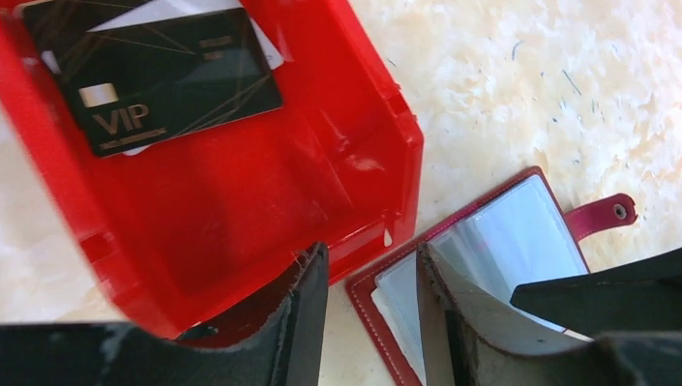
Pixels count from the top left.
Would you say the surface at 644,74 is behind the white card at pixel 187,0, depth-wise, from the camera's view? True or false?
True
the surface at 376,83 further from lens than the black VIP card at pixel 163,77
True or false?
False
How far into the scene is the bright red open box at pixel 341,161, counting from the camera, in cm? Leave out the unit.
21.7
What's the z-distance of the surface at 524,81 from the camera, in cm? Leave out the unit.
29.1
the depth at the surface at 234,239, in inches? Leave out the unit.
8.3
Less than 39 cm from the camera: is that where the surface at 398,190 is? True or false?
True
